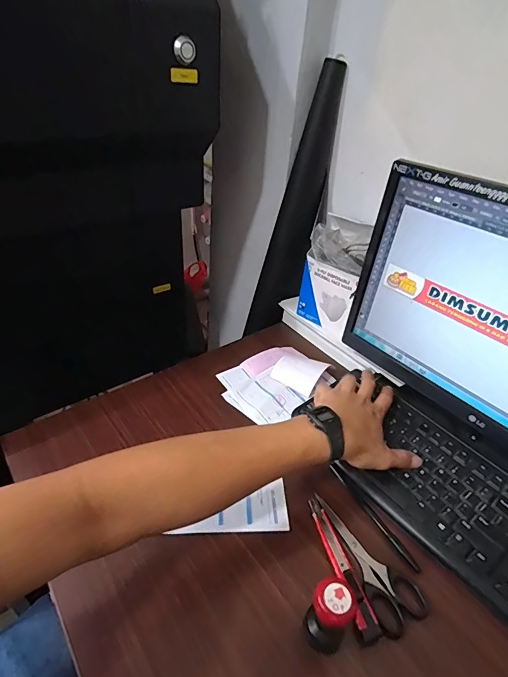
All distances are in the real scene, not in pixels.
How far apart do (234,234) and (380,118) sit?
51.3 cm

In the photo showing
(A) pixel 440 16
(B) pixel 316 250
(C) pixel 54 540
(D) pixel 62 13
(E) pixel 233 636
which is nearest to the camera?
(C) pixel 54 540

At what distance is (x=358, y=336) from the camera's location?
59.5 cm

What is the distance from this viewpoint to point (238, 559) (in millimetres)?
417

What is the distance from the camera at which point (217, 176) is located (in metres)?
0.898

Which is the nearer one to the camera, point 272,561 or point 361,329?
point 272,561

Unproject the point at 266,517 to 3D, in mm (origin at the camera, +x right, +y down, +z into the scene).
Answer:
(15, 211, 456)

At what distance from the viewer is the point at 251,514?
45.7cm

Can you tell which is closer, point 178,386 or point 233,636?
point 233,636

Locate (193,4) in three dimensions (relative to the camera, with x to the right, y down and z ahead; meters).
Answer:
(-0.074, -0.414, 0.477)

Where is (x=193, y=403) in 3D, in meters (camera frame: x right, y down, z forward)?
(-0.099, 0.105, 0.626)

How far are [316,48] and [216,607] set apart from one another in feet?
2.484

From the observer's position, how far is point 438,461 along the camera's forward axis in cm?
50.0

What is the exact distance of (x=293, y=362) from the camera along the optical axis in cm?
65.3

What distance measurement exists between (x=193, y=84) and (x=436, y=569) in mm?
683

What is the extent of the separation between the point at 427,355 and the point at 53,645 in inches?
24.10

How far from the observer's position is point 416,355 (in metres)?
0.534

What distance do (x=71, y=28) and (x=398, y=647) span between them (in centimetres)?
72.3

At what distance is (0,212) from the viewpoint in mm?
559

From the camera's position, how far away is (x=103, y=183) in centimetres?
60.8

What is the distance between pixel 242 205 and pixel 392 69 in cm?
47.6

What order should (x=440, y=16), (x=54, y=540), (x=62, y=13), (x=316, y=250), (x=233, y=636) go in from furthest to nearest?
(x=316, y=250)
(x=440, y=16)
(x=62, y=13)
(x=233, y=636)
(x=54, y=540)

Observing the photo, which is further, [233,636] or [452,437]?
[452,437]
